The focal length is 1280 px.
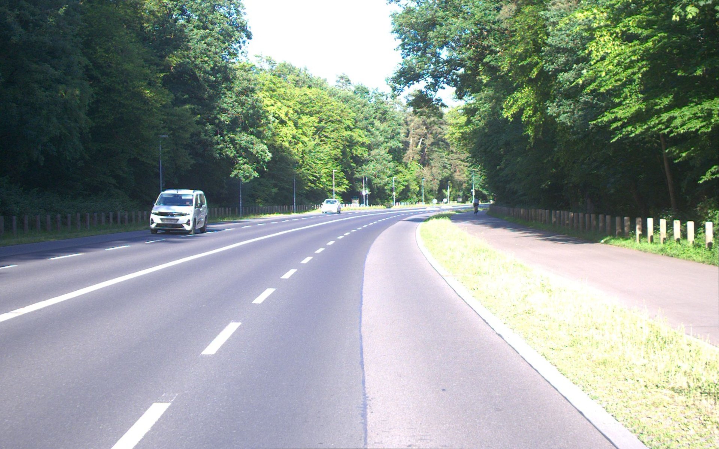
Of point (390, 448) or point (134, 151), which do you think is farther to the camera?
point (134, 151)

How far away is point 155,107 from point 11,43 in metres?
31.6

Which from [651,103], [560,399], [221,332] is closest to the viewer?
[560,399]

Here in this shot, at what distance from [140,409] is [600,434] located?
10.6 ft

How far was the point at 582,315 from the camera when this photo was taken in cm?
1625

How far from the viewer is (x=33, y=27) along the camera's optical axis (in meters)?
38.5

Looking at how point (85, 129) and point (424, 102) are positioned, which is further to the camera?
point (424, 102)

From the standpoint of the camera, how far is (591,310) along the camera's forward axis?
16.4m

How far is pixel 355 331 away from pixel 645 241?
24397mm

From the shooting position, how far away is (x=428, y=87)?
235 ft

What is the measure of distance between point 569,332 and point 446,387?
4.33 meters

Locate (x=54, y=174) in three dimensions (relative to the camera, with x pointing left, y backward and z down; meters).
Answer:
(16.29, -69.03, -2.41)

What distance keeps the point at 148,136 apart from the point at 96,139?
284cm

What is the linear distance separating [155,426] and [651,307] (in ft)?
34.7

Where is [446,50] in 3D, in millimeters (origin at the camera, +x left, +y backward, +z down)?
(-4519, -65021, -8523)

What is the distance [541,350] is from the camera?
1294 cm

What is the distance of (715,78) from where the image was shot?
35.1 m

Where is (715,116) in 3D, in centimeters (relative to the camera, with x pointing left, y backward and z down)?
(-845, -3026, -244)

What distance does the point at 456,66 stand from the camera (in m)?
71.3

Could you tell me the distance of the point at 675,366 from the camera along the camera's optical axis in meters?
11.3

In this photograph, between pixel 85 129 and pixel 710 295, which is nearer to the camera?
pixel 710 295

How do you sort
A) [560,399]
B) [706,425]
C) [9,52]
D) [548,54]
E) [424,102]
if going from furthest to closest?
[424,102], [548,54], [9,52], [560,399], [706,425]

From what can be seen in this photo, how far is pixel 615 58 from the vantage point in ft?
106
